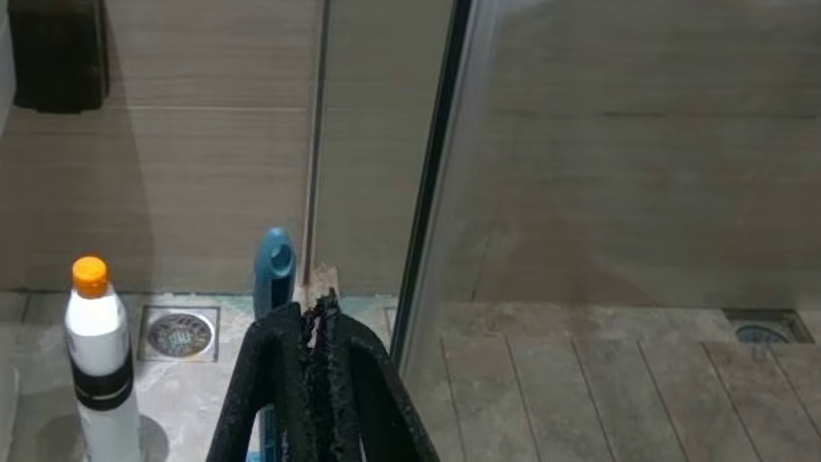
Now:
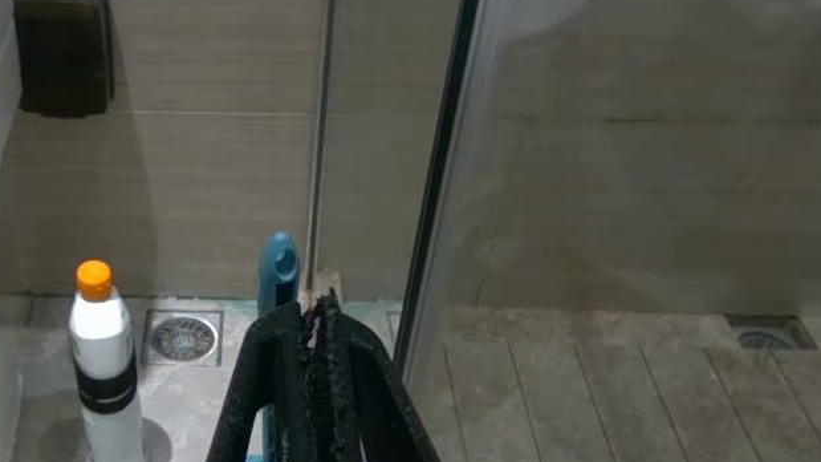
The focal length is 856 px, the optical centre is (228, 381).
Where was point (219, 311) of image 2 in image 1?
[216, 307]
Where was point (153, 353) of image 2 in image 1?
[149, 349]
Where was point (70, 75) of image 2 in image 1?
[65, 70]
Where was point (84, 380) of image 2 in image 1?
[80, 377]
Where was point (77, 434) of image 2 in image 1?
[74, 431]
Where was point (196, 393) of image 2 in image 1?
[193, 389]
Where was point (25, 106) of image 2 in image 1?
[20, 102]
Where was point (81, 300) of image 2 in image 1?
[77, 297]
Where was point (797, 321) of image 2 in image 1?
[795, 315]
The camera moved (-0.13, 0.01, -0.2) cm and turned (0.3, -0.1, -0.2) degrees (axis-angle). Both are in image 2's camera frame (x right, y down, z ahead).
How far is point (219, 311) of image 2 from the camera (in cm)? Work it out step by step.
Match in image 1: (216, 307)
Lens distortion: small
With the camera's turn undone = (216, 307) rotated by (-0.3, 0.1, 0.2) degrees = (218, 311)
Disparity in x = 218 - 219 = -1 px, too small to triangulate
Depth ≈ 98.1 cm
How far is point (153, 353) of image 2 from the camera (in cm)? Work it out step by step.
Match in image 1: (149, 349)
Lens distortion: small
With the camera's turn undone = (149, 349) rotated by (-0.3, 0.1, 0.2) degrees = (151, 353)
Disparity in x = 151 - 153 = -2 px, too small to triangulate
Depth ≈ 93.4 cm
